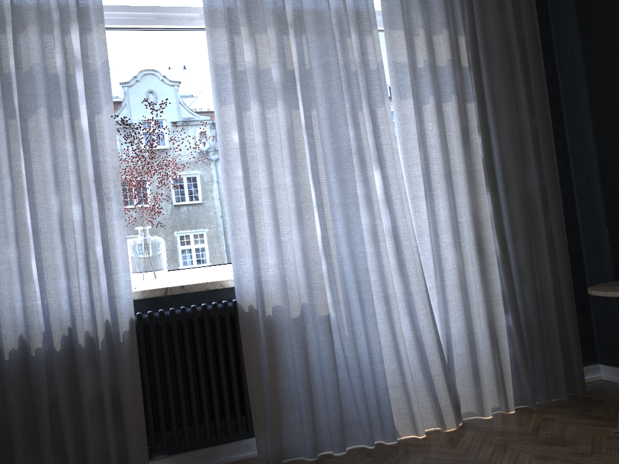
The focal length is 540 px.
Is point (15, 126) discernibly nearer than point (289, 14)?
Yes

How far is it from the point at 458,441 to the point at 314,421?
25.5 inches

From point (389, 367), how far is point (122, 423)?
47.3 inches

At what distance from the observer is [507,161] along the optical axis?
2.81 m

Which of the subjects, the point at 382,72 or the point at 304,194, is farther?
the point at 382,72

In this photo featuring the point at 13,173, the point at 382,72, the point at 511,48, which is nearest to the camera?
the point at 13,173

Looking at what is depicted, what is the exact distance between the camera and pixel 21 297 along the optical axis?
2.14 metres

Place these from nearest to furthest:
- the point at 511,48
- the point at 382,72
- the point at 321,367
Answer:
the point at 321,367
the point at 382,72
the point at 511,48

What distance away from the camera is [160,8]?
2.74 m

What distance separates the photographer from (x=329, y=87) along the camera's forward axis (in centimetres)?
254

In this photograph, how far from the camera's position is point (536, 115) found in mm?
2857

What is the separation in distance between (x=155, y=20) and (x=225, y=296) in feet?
4.75

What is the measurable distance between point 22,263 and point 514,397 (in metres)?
2.38

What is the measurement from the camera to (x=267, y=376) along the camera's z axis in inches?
92.7

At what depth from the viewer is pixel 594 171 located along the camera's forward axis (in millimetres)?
2997

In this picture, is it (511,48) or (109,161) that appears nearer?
(109,161)

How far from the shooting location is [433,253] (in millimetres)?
2650

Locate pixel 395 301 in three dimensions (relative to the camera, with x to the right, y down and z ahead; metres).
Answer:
(0.40, 0.29, 2.50)

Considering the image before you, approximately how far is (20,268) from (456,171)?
6.62 feet

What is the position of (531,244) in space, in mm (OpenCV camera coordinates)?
(1153, 20, 2782)

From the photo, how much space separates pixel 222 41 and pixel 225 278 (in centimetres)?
114

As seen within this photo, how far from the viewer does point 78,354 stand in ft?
7.03

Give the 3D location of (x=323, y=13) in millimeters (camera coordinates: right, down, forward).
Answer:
(67, -1078, 2544)
